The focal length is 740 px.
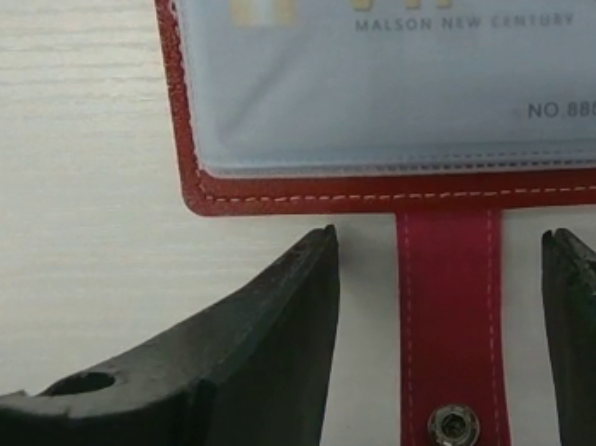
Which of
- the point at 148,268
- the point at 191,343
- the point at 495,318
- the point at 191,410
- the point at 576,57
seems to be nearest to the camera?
the point at 191,410

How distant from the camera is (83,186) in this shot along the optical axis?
16.0cm

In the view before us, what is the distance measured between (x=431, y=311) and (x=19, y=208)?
86 mm

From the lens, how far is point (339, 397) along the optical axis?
0.541 ft

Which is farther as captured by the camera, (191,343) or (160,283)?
(160,283)

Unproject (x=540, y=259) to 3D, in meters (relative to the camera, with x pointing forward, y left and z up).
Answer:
(0.148, -0.050, -0.008)

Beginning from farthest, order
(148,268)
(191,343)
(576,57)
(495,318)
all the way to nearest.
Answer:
(148,268), (495,318), (576,57), (191,343)

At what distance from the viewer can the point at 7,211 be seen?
0.166 metres

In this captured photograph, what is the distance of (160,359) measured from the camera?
89 millimetres

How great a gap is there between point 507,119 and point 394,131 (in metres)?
0.021

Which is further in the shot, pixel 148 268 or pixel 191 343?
pixel 148 268

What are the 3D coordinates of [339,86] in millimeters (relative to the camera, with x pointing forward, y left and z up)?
(133, -8, 25)

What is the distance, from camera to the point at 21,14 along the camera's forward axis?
14.9 centimetres

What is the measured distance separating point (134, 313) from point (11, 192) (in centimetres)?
3.5

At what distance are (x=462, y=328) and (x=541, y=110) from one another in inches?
1.79

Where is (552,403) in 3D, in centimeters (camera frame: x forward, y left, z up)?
(16.1, -5.6, -4.0)

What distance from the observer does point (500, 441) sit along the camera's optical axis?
140 millimetres

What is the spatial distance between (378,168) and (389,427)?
0.061 meters

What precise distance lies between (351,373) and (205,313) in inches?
2.56

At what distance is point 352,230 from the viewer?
15.2 centimetres

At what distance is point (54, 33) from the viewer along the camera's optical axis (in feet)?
0.489

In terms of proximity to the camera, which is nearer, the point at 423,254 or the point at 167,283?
the point at 423,254

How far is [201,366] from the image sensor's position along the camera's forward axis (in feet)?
0.279
